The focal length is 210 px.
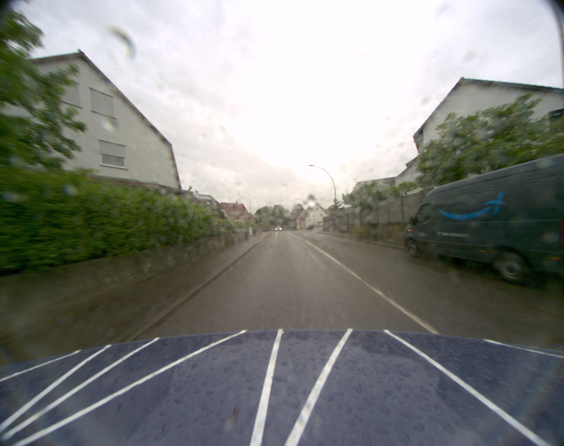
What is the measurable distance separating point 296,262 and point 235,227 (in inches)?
378

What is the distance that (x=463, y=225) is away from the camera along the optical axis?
18.7ft

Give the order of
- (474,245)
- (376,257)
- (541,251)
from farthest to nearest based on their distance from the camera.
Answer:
(376,257)
(474,245)
(541,251)

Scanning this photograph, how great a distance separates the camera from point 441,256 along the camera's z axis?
6.75m

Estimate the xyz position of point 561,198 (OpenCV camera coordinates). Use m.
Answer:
(4.99, -0.44, 3.70)

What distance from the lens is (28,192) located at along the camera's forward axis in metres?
3.11

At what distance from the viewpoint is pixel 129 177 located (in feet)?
39.5

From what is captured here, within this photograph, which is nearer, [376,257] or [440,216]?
[440,216]

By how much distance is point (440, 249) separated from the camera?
6.57 m

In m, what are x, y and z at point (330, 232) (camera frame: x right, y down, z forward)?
(7.44, 1.48, 31.73)

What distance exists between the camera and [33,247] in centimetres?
315

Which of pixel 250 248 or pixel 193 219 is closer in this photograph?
pixel 193 219

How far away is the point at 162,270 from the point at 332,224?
3011 centimetres

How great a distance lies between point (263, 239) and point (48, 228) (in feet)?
65.4

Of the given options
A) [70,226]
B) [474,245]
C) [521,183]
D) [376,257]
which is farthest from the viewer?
[376,257]

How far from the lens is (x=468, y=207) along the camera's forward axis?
561 cm

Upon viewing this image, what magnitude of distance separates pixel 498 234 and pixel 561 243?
106 cm

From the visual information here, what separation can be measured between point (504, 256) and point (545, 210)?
1.53m

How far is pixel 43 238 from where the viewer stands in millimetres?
3241

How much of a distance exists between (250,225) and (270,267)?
20367mm

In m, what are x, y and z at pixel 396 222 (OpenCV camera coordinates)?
(8.27, -0.01, 14.96)

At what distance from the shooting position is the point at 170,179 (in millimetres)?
14063

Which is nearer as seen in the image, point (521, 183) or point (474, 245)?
point (521, 183)
